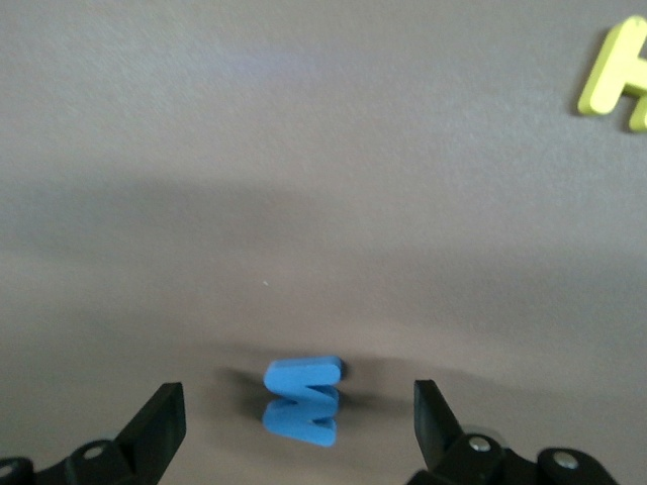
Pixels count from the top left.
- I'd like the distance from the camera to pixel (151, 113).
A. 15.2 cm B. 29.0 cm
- A
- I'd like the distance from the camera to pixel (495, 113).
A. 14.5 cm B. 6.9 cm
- A
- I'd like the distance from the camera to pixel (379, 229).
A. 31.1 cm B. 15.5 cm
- B
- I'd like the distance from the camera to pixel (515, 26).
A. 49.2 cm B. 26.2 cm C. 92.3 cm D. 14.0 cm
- D
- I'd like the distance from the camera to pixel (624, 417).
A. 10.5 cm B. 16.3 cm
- B
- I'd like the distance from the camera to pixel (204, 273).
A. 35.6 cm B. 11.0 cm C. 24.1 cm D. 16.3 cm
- D
